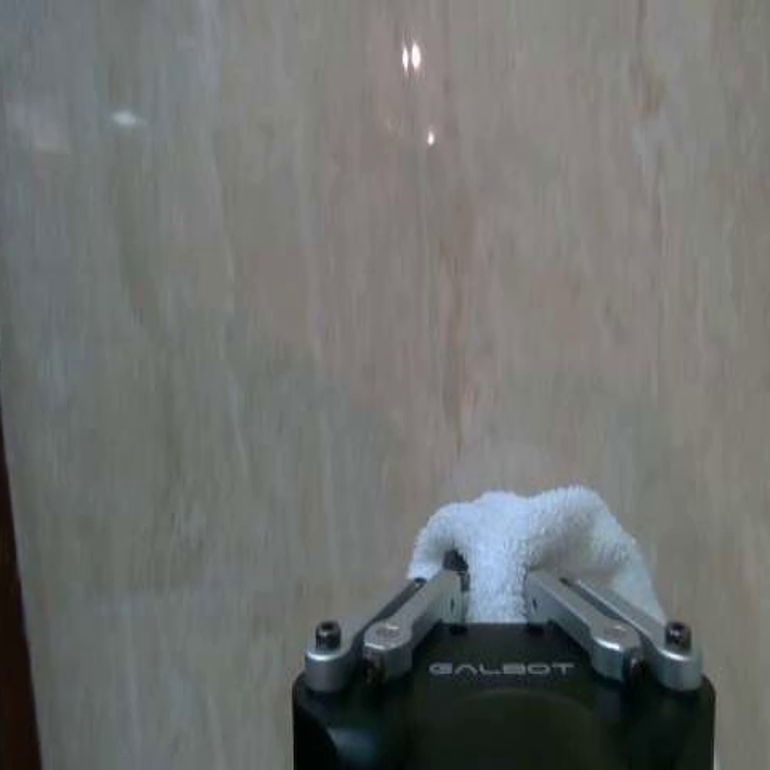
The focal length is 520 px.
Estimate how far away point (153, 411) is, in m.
0.278
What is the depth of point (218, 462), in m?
0.276
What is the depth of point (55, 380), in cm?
28.2
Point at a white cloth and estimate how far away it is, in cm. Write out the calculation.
Pixel: (565, 533)
Edge pixels: (412, 555), (639, 553)
Span in the image = √((639 − 412)² + (555 − 553)²) = 227 px
True span ≈ 8.8 cm
Distance = focal length × true span ÷ span in the image = 520 × 8.8 ÷ 227 = 20.2 cm
